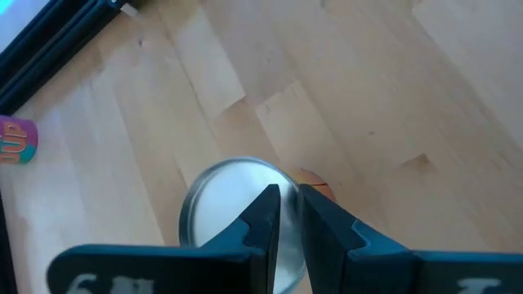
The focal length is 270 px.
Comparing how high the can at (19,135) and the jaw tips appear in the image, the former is higher.
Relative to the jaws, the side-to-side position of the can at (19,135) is 33cm left.
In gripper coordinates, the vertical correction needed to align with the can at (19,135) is 4cm down.
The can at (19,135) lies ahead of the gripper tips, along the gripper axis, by 23cm.
